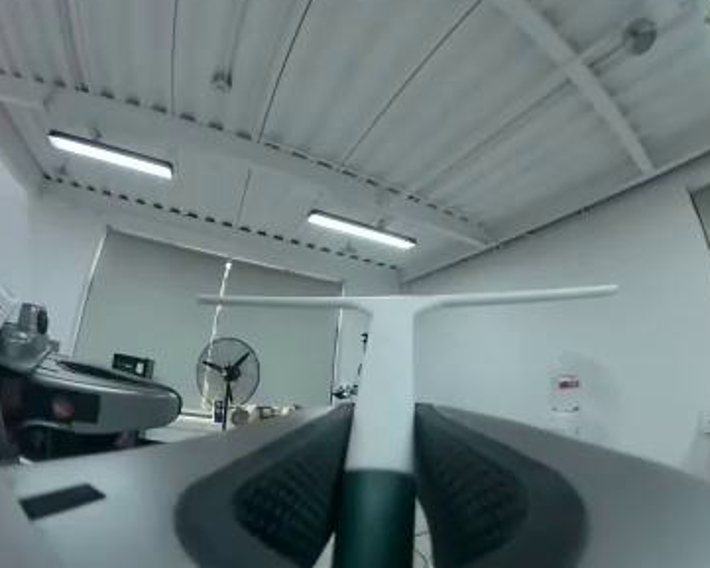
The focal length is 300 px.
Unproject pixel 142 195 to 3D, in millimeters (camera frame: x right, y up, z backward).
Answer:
(-2562, 1007, -3108)

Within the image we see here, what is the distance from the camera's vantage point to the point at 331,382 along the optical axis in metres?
4.113

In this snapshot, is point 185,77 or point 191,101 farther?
point 191,101

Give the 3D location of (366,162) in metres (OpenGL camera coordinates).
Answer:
(0.084, 1.001, -2.303)

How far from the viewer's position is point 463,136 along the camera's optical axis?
189.0 cm

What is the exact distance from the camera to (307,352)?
160.82 inches

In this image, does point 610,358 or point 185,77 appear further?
point 610,358

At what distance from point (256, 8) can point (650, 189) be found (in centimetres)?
307.8

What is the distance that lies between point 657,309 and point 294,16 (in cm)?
309.0

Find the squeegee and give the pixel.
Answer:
[384,356]

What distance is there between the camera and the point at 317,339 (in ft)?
13.743

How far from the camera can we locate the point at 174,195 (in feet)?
10.058

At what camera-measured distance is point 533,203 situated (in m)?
2.556

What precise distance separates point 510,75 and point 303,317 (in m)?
3.674

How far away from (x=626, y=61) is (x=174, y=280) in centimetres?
479.4

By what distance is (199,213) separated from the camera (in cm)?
346.1

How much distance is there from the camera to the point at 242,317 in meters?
3.833

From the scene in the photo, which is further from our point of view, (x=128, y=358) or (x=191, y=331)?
(x=191, y=331)
